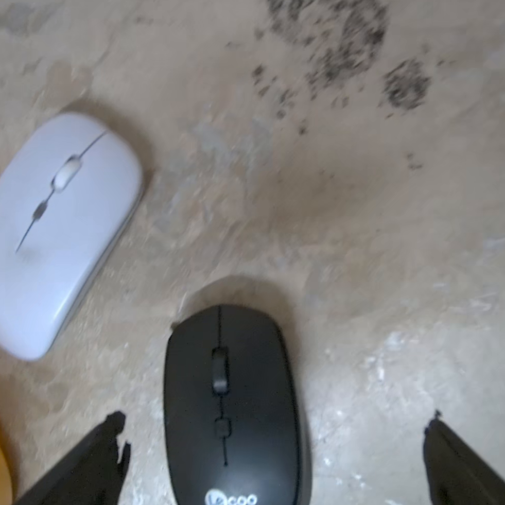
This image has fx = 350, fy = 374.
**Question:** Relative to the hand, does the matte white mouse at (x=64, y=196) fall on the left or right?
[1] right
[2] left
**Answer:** [2]

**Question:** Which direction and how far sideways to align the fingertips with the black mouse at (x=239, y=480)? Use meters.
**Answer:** Left 0.011 m

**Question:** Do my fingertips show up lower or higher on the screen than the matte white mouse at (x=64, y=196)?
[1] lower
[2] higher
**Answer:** [1]

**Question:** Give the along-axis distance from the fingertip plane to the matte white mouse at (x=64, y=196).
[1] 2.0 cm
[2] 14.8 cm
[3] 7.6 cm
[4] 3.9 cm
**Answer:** [3]

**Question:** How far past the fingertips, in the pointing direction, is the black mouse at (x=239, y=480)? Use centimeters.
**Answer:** 2.0 cm

